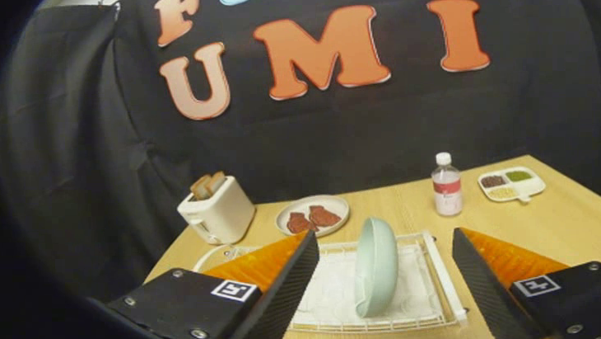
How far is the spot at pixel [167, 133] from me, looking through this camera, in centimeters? 92.8cm
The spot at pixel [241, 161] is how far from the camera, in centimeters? 89.3cm
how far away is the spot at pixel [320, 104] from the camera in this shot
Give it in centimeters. 73.1cm
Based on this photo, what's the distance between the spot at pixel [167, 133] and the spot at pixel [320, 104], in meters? 0.601m
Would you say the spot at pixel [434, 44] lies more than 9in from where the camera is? yes
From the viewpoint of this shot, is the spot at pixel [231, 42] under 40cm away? no
